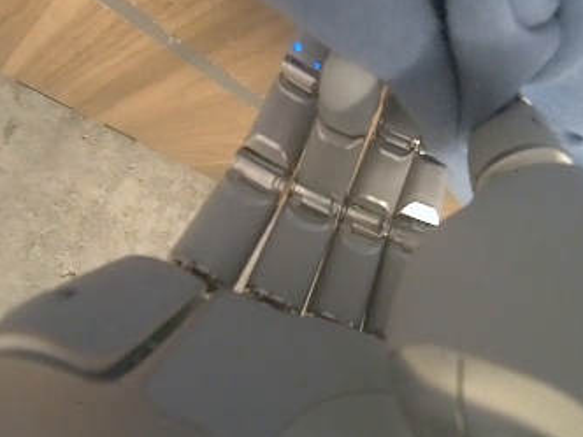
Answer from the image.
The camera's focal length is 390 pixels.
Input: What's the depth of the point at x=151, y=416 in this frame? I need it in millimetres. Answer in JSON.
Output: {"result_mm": 56}
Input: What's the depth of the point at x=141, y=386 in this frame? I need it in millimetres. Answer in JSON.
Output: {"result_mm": 59}
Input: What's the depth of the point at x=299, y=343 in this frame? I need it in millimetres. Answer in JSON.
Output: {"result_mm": 68}
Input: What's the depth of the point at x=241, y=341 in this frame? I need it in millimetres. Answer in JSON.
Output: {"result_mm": 67}
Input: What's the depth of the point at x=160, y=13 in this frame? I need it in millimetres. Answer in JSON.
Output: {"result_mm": 214}
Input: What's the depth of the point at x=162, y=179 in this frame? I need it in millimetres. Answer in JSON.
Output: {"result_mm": 462}
